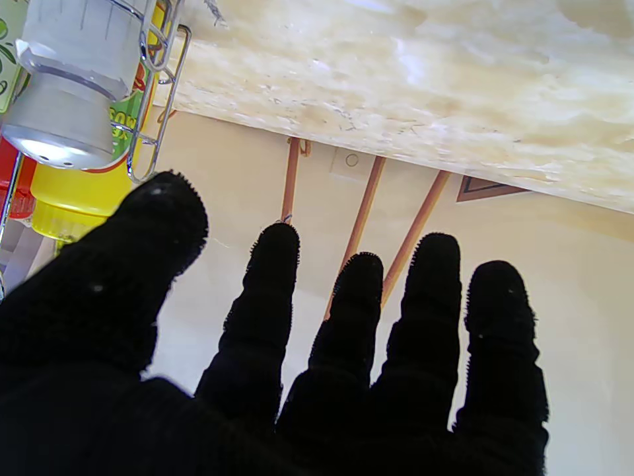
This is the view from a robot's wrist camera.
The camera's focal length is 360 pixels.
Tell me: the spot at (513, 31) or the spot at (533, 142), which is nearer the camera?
spot at (513, 31)
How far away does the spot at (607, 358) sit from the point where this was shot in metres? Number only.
0.336
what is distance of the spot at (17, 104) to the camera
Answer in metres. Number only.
0.124
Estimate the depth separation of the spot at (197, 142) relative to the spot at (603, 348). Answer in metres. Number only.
0.100
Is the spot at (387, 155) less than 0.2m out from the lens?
no
